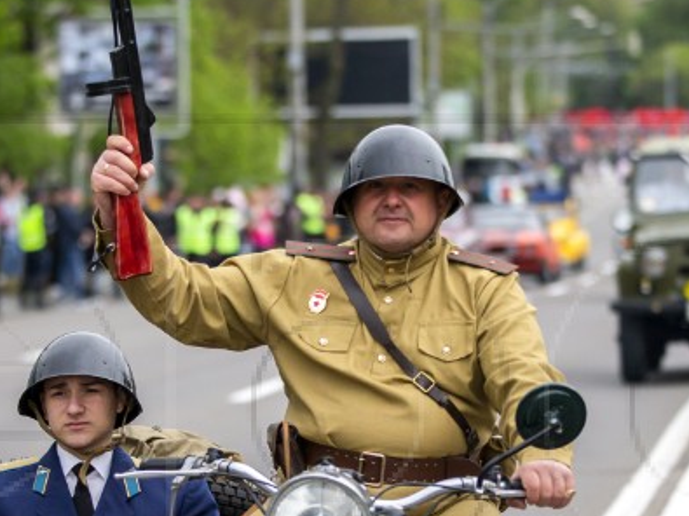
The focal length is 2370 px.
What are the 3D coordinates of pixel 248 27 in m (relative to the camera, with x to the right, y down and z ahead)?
(-3.23, -7.77, 80.15)

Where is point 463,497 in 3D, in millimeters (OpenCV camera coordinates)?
(269, 544, 5370)

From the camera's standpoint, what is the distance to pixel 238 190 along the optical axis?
49307 mm

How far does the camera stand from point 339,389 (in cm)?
555

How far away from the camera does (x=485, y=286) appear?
18.7ft

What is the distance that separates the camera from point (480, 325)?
561 centimetres

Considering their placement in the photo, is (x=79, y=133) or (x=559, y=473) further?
(x=79, y=133)

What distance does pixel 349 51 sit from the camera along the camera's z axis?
74.7m

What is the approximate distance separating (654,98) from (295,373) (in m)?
23.7

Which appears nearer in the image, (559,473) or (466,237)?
(559,473)

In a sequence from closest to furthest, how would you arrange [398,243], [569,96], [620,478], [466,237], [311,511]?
[311,511] < [398,243] < [620,478] < [466,237] < [569,96]

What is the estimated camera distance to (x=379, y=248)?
5.67 metres

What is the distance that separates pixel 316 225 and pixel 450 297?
128 feet

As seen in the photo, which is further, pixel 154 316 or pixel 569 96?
pixel 569 96

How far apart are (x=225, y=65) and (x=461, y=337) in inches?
2449

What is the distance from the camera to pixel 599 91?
42.1 meters

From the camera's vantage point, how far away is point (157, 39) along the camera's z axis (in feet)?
161

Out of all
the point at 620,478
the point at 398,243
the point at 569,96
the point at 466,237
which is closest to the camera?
the point at 398,243

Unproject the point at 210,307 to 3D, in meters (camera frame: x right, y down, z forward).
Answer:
(-0.33, 0.12, 5.76)

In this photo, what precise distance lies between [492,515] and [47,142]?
149 ft

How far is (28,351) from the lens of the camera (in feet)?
21.6

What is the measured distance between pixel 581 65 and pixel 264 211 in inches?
493

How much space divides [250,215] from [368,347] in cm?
4090
